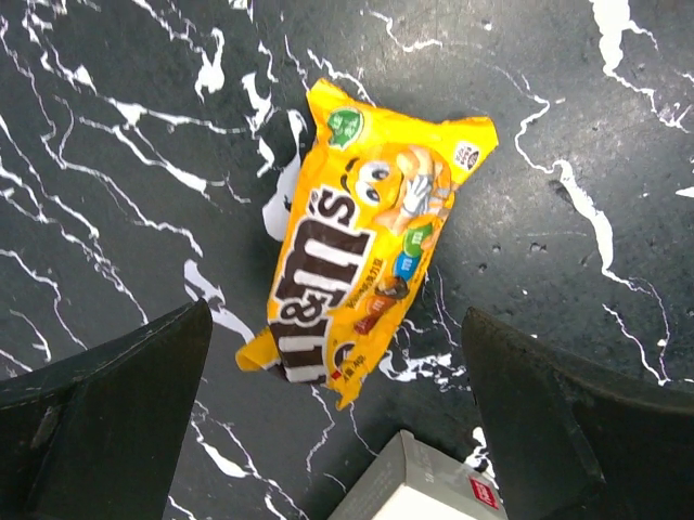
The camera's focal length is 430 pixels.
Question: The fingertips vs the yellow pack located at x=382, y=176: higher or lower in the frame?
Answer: lower

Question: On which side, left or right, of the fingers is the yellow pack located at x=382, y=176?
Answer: right

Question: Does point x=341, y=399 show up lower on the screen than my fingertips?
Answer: yes

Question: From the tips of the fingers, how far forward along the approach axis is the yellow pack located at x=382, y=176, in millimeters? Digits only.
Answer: 26

